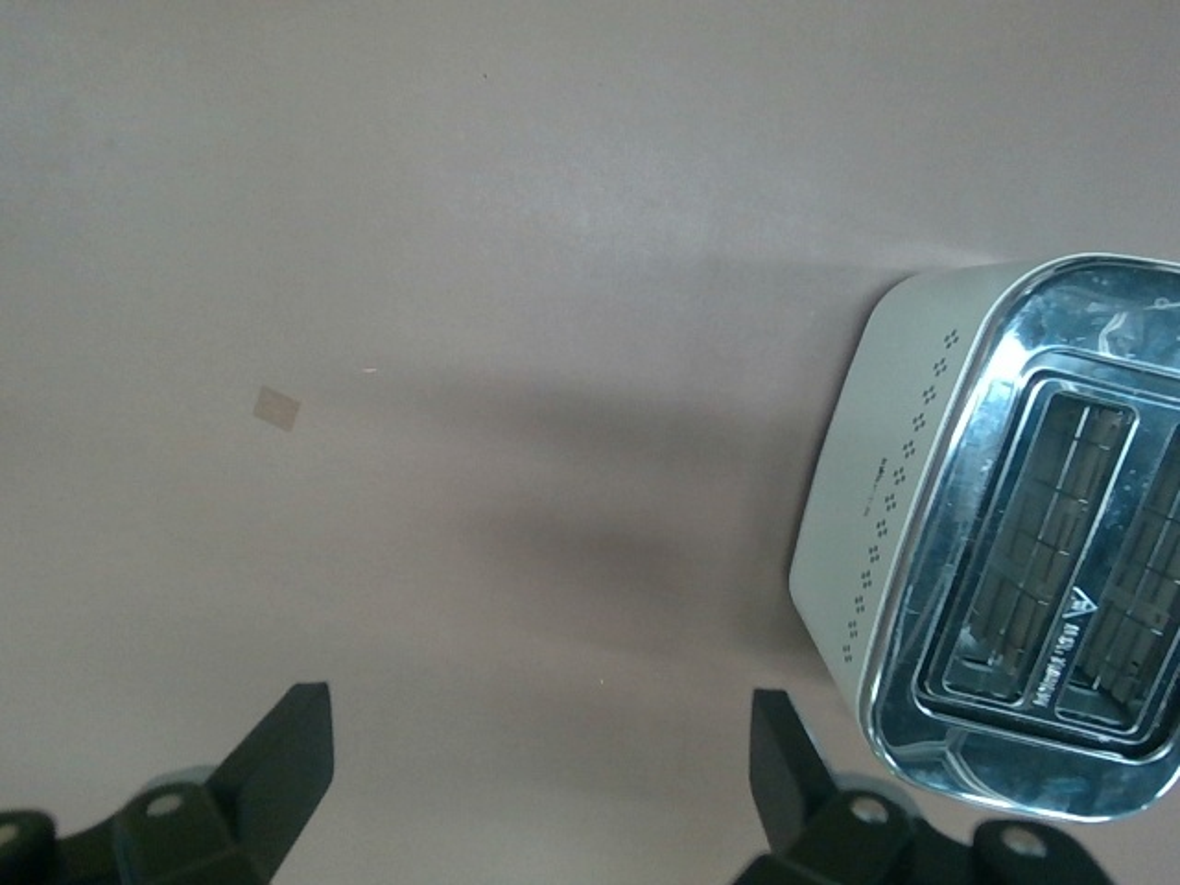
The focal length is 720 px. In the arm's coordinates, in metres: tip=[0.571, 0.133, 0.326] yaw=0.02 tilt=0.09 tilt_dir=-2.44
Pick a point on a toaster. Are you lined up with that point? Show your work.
Toaster: at (985, 566)
Going straight down, the gripper lands at: (606, 450)
Gap right in the picture ≈ 0.169 m
Gap up in the picture ≈ -0.018 m
Picture right, in the arm's axes = (cos(yaw), sin(yaw)) = (cos(0.02), sin(0.02)) = (1.000, 0.020)
Picture up, in the arm's axes = (-sin(yaw), cos(yaw)) = (-0.020, 1.000)
Move = gap right × picture right + gap up × picture up = 0.169 × (1.000, 0.020) + (-0.018) × (-0.020, 1.000) = (0.169, -0.015) m
New position = tip + move = (0.571, 0.133) + (0.169, -0.015) = (0.740, 0.118) m
Distance to move = √(0.169² + (-0.015)²) = 0.170 m
Lined up (within 0.02 m)? 0.170 ≥ 0.02, so no
